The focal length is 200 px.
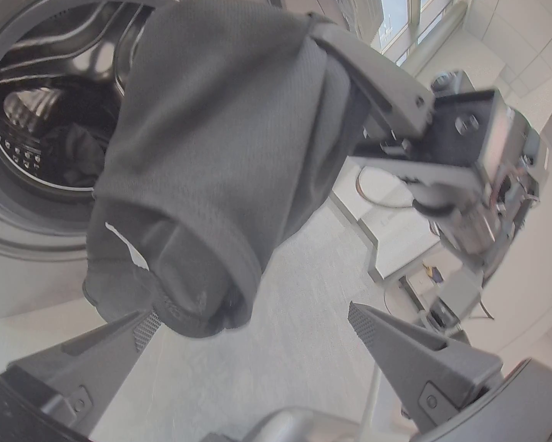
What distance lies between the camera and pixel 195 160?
0.075m

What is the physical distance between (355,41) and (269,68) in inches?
1.89

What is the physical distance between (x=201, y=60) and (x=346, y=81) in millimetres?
67

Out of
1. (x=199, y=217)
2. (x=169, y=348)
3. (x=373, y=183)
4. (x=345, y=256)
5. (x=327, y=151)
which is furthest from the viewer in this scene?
(x=373, y=183)

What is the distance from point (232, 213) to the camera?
7.5cm

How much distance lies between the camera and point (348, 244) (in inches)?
74.95

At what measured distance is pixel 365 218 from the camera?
7.868ft

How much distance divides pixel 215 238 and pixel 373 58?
0.112 metres

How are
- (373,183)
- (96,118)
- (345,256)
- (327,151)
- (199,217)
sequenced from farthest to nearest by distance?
1. (373,183)
2. (345,256)
3. (96,118)
4. (327,151)
5. (199,217)

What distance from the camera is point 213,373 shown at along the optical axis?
483 millimetres

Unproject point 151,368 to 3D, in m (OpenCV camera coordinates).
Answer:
(-0.300, 0.385, 0.383)

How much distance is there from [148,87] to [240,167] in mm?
62

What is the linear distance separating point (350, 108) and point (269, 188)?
0.064 meters

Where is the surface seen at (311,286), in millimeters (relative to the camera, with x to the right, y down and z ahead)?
(201, 361, 1091)

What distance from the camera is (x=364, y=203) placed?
2270 mm

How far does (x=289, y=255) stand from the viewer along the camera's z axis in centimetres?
113.1

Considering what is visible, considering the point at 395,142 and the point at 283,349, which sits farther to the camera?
the point at 283,349

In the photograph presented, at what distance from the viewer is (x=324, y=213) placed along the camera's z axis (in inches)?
78.69

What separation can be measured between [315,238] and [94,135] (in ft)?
4.636

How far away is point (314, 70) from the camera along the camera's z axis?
7.3 cm

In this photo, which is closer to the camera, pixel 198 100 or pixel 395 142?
pixel 198 100

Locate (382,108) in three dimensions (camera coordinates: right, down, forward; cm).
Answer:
(5.9, -5.9, 9.2)

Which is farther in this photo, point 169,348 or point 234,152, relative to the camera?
point 169,348
